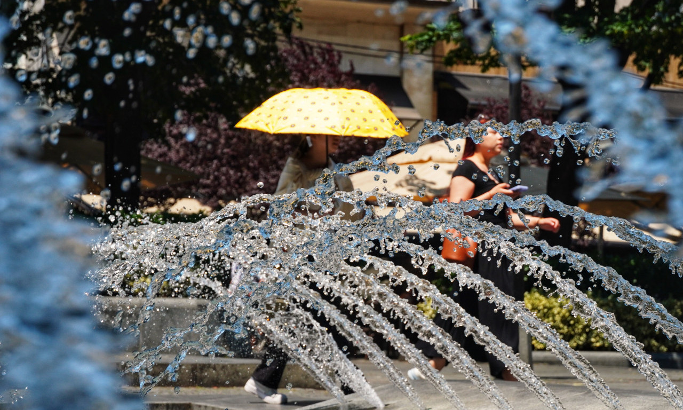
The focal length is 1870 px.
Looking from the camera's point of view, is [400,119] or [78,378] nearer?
[78,378]

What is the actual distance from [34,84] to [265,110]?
422 inches

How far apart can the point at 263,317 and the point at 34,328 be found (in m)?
7.31

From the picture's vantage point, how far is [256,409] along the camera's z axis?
995 centimetres

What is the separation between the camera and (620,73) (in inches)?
136

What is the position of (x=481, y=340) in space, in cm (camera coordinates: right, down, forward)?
(75, 73, 1010)

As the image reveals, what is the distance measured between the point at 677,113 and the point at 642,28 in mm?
30202

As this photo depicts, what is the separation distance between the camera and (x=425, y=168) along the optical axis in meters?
22.7

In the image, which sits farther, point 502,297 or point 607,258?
point 607,258

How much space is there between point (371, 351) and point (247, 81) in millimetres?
16920

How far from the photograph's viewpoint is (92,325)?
362 cm

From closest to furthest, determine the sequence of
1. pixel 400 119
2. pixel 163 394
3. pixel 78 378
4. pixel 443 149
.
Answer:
pixel 78 378 < pixel 163 394 < pixel 443 149 < pixel 400 119

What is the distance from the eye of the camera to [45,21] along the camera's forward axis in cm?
2425

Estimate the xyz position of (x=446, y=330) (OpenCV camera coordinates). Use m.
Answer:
(0.64, 0.76, 11.32)

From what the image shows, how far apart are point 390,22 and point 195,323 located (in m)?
41.0

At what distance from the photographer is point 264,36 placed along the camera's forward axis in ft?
84.4

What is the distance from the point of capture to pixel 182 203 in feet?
135

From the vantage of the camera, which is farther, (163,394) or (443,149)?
(443,149)

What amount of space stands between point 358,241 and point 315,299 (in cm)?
206

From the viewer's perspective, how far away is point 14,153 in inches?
129

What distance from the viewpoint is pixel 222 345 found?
1275cm

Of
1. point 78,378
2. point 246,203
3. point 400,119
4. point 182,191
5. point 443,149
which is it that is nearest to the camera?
point 78,378

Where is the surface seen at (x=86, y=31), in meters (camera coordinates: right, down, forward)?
(-3.14, -2.14, 22.98)
